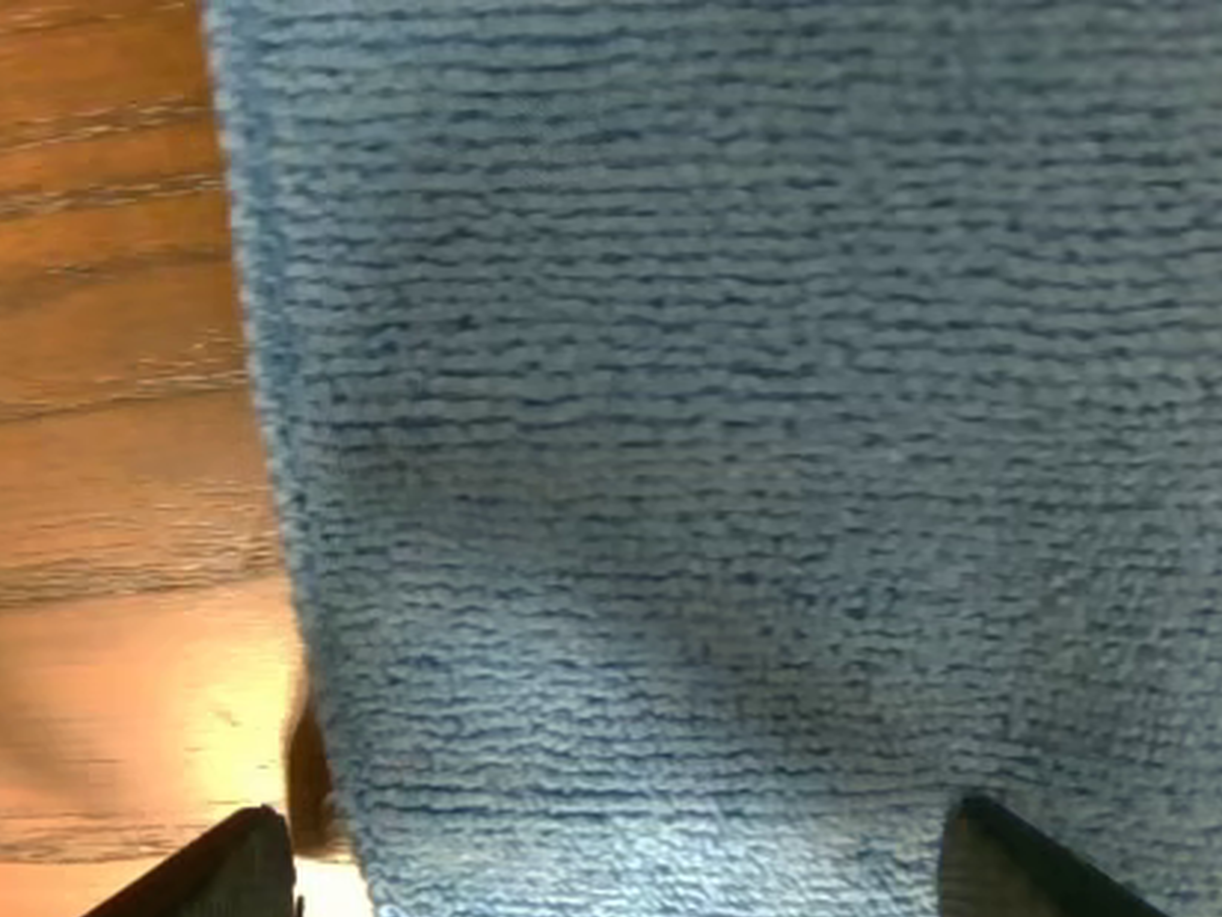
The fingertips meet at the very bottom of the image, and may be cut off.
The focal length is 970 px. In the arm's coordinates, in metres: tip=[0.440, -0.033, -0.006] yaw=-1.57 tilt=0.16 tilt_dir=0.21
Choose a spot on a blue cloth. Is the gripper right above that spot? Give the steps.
Blue cloth: at (912, 366)
Where the gripper would land: (601, 869)
Gap right in the image ≈ 0.025 m
Gap up in the image ≈ 0.050 m
Image right, in the arm's axes = (cos(yaw), sin(yaw)) = (cos(-1.57), sin(-1.57)) = (0.001, -1.000)
Image up, in the arm's axes = (-sin(yaw), cos(yaw)) = (1.000, 0.001)
Move = gap right × image right + gap up × image up = 0.025 × (0.001, -1.000) + 0.050 × (1.000, 0.001) = (0.050, -0.025) m
Target = tip + move = (0.440, -0.033) + (0.050, -0.025) = (0.490, -0.058) m
Length of the move = √(0.050² + (-0.025)²) = 0.056 m
Lined up (within 0.02 m)? 0.056 ≥ 0.02, so no
